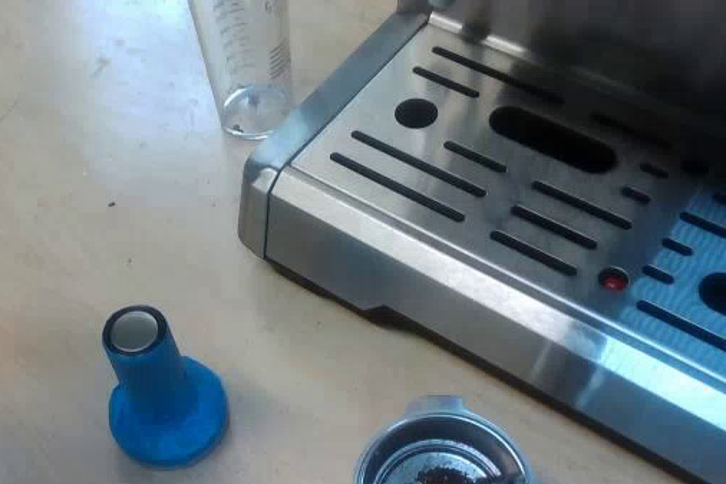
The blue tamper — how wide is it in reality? 0.046 m
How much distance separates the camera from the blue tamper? 0.343 m
